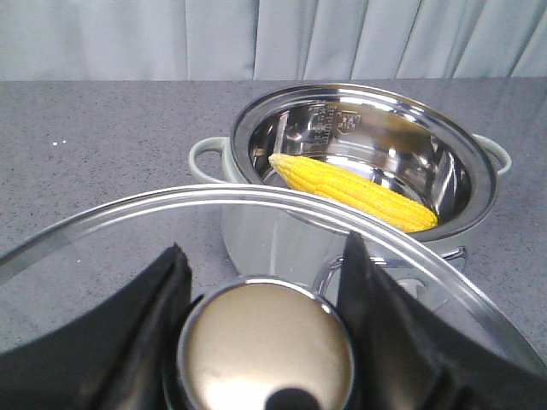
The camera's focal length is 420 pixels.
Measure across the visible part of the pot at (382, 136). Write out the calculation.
Real span ~ 22.9 cm
Edges: (238, 117), (493, 204)
Apparent span = sqrt((493 - 238)**2 + (204 - 117)**2) = 269 px
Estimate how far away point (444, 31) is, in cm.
78.2
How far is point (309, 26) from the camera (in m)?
0.714
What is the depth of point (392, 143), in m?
0.470
